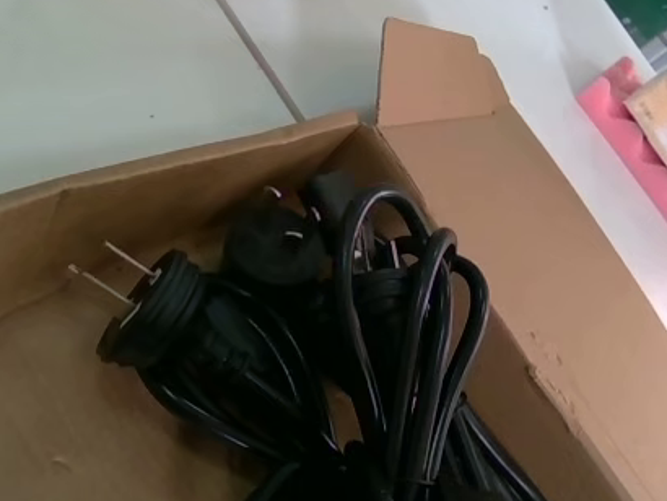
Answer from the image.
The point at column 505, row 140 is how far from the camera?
0.383 meters
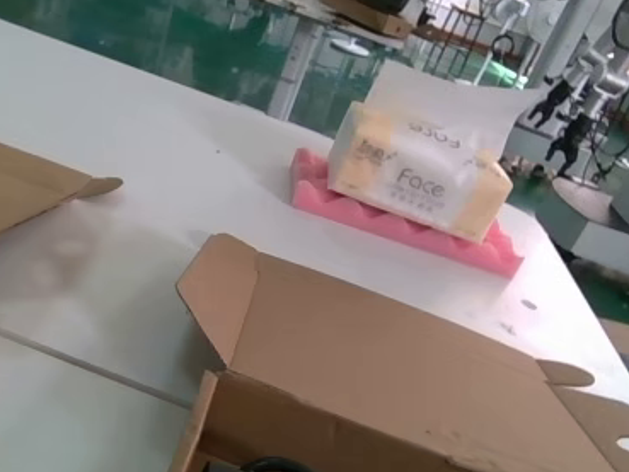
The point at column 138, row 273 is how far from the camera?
0.459 meters
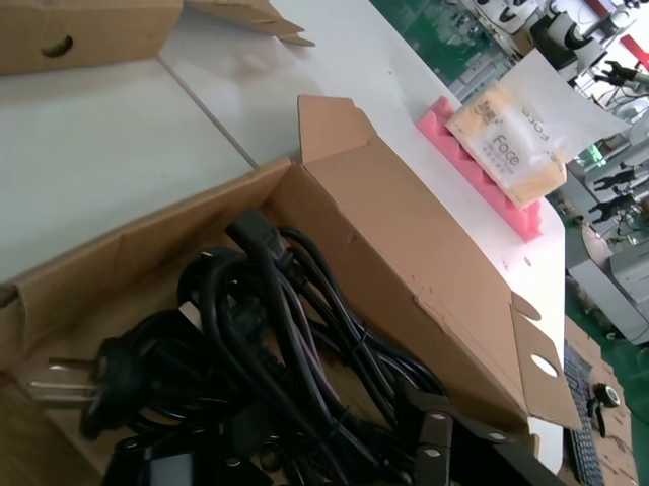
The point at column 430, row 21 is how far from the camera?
4.520 meters
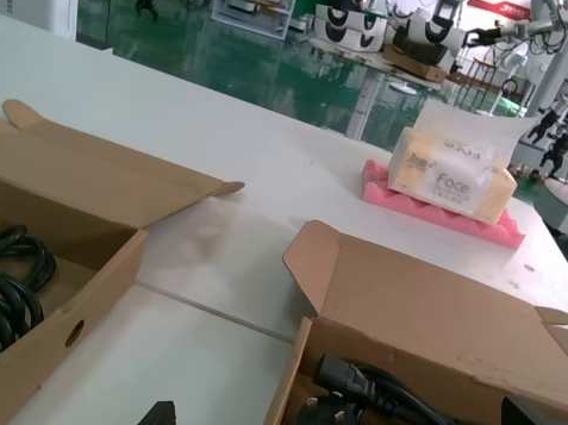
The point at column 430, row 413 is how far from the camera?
0.293 meters
